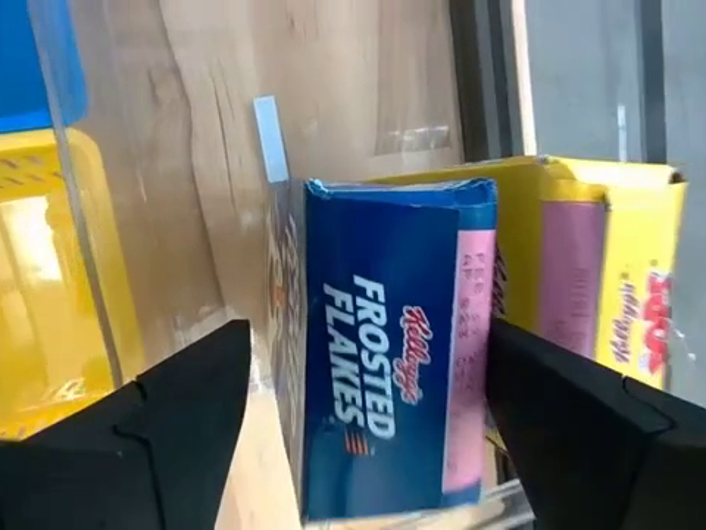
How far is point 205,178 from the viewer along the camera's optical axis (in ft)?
0.657

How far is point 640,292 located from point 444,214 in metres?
0.055

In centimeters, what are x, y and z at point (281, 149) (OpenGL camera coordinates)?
(-3.2, 5.1, -20.9)

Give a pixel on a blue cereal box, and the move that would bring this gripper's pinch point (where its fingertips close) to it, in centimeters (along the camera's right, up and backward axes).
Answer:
(391, 354), offset (0.3, 0.1, 1.6)

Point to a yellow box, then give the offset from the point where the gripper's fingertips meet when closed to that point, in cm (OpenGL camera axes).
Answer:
(597, 280), offset (4.8, 1.5, 0.3)

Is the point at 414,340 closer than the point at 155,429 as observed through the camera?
No

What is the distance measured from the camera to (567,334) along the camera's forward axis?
4.16 inches

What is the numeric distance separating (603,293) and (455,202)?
44mm

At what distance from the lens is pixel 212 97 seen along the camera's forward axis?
19.8 centimetres

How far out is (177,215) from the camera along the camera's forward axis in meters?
0.199

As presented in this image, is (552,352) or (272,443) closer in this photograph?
(552,352)

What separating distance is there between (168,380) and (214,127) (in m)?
0.151

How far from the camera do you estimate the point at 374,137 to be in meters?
0.223

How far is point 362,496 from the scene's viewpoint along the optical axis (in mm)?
99

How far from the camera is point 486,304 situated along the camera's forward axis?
3.77 inches

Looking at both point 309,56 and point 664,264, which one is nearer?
point 664,264

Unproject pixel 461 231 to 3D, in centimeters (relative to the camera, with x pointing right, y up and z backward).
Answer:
(2.0, 0.6, -8.9)

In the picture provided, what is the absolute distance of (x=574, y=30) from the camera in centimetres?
25.4

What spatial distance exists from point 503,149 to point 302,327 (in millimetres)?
170
